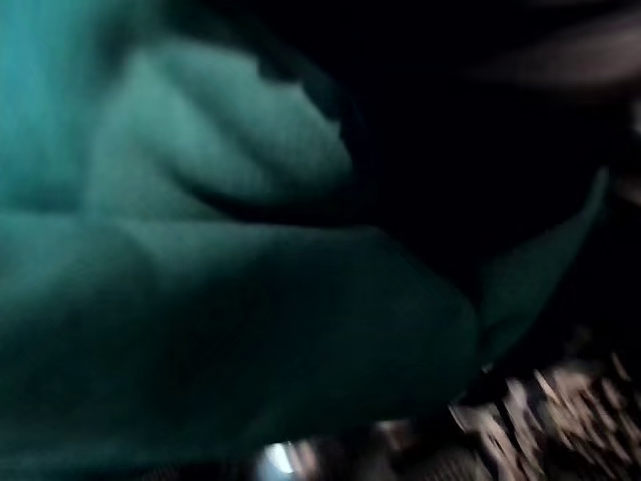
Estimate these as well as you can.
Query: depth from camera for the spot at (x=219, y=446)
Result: 5.8 centimeters
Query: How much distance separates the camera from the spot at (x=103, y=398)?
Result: 4.6 centimeters
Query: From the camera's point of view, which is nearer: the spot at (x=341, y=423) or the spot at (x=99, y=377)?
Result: the spot at (x=99, y=377)
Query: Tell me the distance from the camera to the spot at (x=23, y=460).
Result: 4.3 centimeters
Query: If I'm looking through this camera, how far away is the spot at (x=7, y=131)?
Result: 5.4 centimeters
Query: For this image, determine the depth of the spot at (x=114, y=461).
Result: 5.0 centimeters
